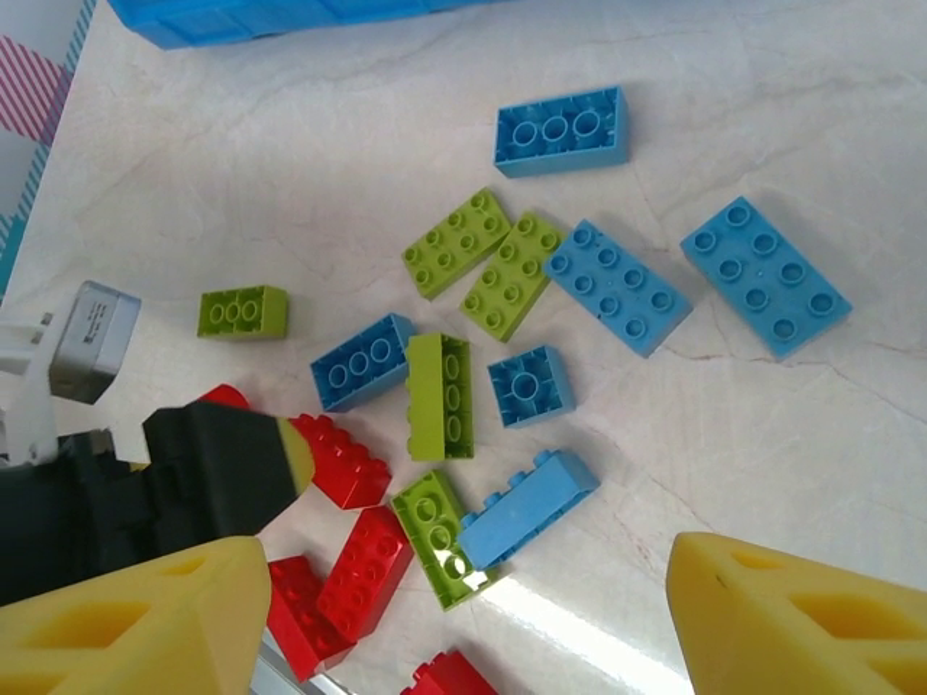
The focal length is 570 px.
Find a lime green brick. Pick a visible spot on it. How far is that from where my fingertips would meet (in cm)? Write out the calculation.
Where the fingertips would meet: at (465, 564), depth ≈ 9.3 cm
Lime green brick: at (429, 510), depth ≈ 30.1 cm
Ahead = object depth - fingertip depth = 30.1 - 9.3 = 20.8 cm
Right of the fingertips ≈ -1.6 cm
Down from the fingertips ≈ 5.0 cm
Distance = sqrt(ahead^2 + right^2 + down^2) = sqrt(20.8^2 + (-1.6)^2 + 5.0^2) = 21.5 cm
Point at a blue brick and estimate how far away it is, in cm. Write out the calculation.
Position in the image: (745, 257)
Opposite edges: (713, 217), (816, 334)
Apparent size = sqrt((816 - 713)^2 + (334 - 217)^2) = 156 px
Real size ≈ 6.4 cm
Depth = focal length * real size / apparent size = 570 * 6.4 / 156 = 23.4 cm
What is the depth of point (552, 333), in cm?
29.0
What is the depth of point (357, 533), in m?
0.304
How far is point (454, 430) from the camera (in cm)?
29.2
